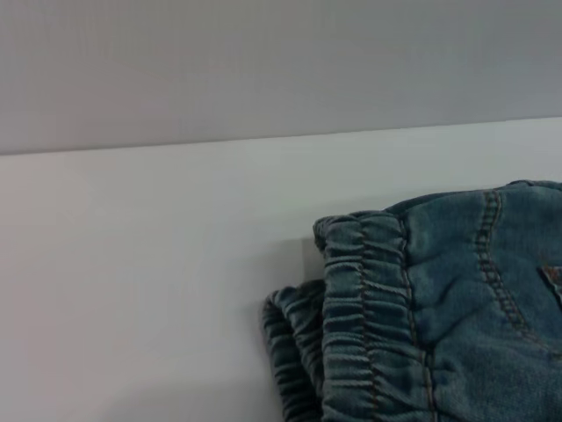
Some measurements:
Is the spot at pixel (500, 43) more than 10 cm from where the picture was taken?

yes

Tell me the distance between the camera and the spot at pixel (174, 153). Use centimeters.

about 32.9 cm

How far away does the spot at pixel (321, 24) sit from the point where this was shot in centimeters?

about 31.2 cm

